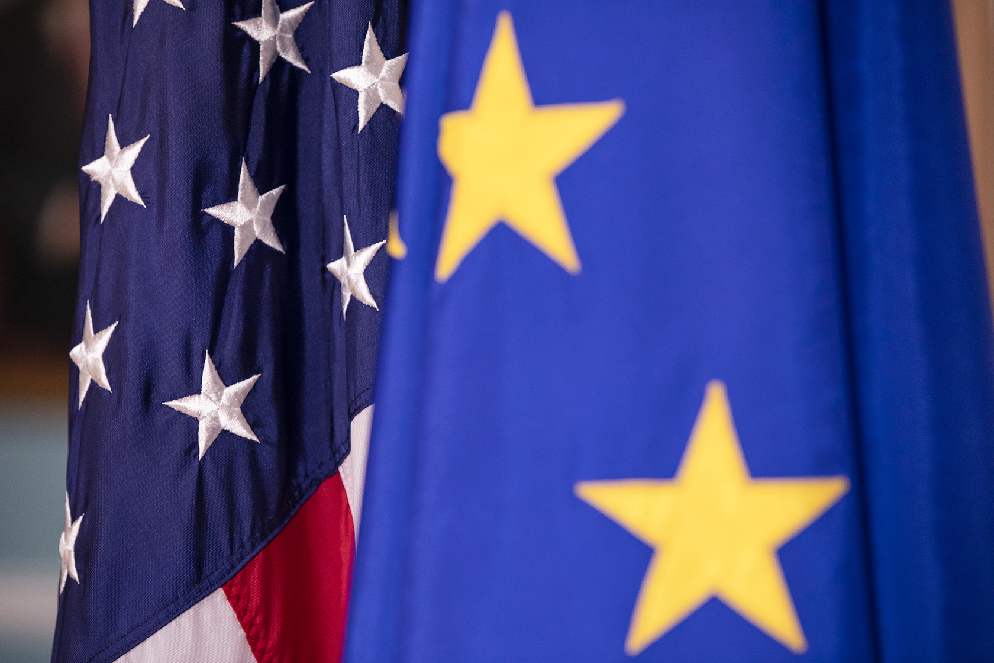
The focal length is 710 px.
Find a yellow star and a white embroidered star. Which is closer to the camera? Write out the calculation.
Yellow star: pixel (714, 532), depth ≈ 24.5 cm
White embroidered star: pixel (374, 80), depth ≈ 41.8 cm
Compare the depths: 24.5 < 41.8
Closer to the camera: yellow star
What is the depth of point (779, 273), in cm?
24.5
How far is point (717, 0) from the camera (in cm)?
24.9
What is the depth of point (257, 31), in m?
0.442
